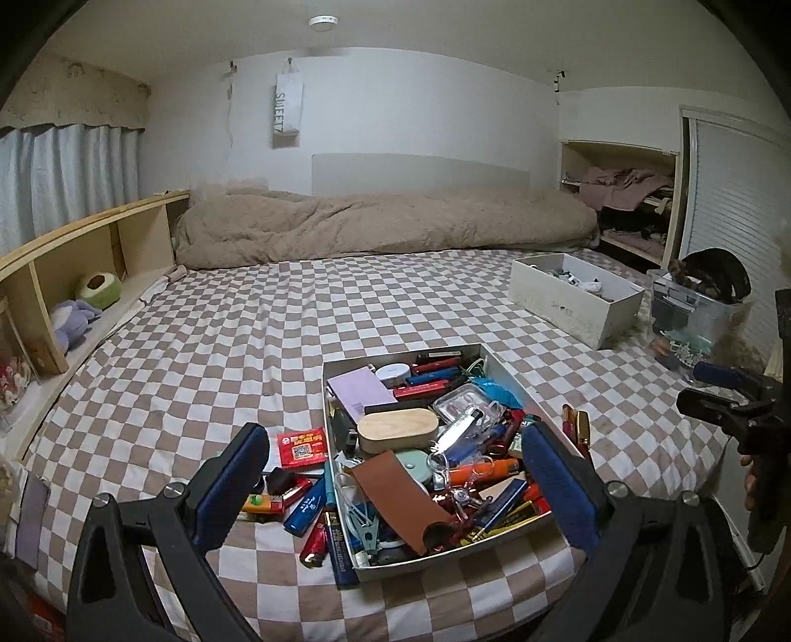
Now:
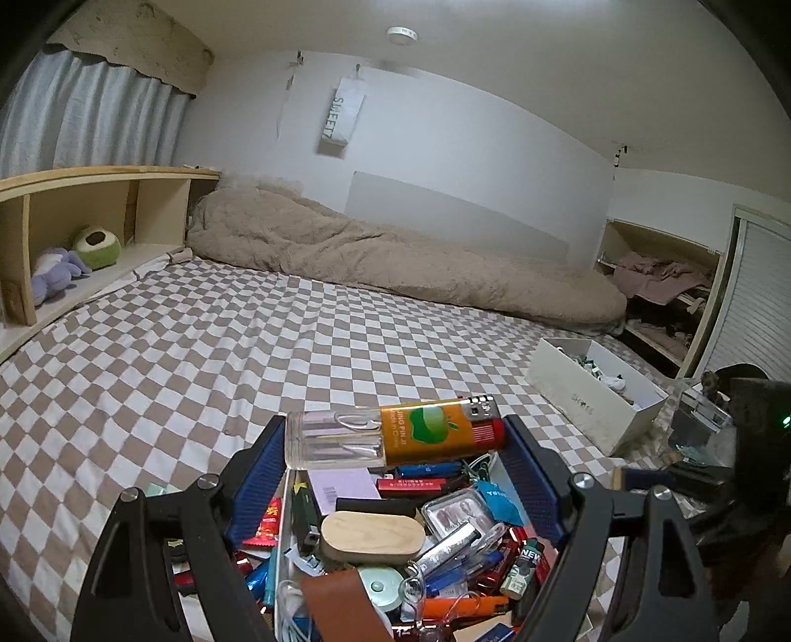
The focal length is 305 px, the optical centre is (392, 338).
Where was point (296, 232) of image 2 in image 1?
[274, 223]
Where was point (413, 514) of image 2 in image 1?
[426, 407]
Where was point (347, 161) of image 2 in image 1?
[302, 148]
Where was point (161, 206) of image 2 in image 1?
[145, 236]
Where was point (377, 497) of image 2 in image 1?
[395, 401]
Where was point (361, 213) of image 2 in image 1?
[328, 190]
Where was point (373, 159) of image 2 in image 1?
[326, 139]
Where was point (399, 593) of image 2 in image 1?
[428, 468]
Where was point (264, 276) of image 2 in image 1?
[257, 269]
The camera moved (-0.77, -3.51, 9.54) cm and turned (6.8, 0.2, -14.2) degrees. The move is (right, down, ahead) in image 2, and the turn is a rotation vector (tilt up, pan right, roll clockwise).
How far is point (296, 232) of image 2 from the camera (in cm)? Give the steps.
Match in image 1: (274, 223)
Lens distortion: too large to triangulate
Depth ≈ 97.2 cm
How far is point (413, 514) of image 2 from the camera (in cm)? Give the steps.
Match in image 1: (426, 407)
Lens distortion: too large to triangulate
Depth ≈ 26.7 cm
